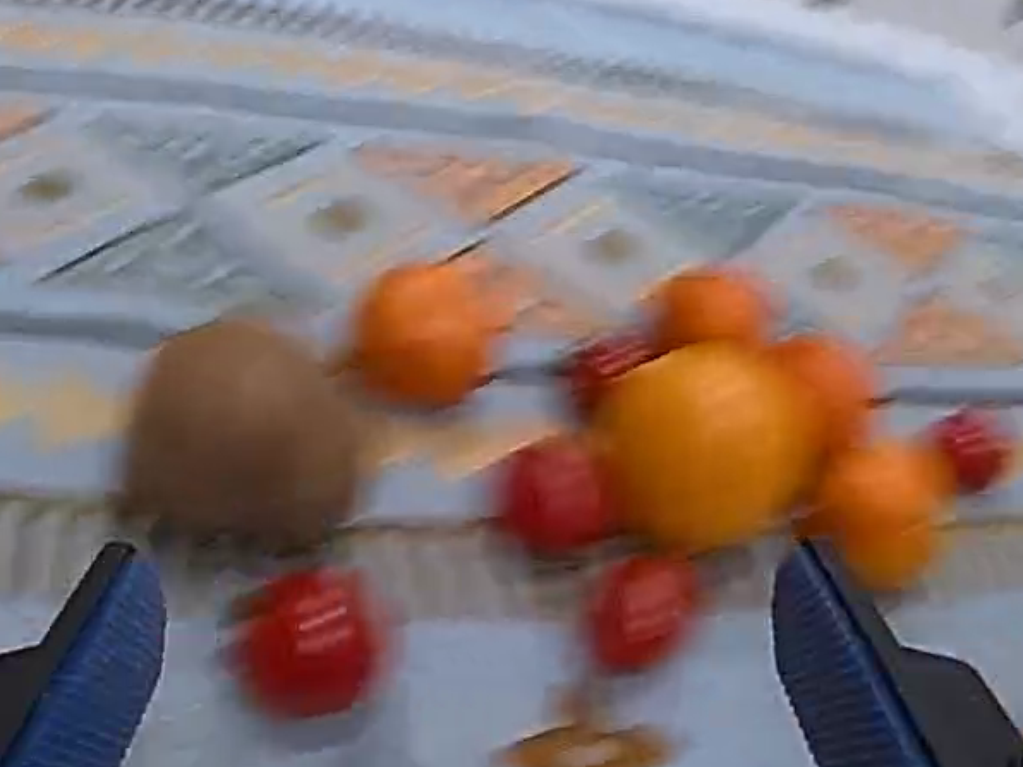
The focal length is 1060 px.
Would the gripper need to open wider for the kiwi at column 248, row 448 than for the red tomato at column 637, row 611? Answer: yes
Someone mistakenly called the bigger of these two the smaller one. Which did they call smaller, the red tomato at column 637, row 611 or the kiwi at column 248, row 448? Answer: the kiwi
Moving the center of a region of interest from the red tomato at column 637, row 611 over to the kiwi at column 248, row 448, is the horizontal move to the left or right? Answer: left
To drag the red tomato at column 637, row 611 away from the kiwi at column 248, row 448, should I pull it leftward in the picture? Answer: no
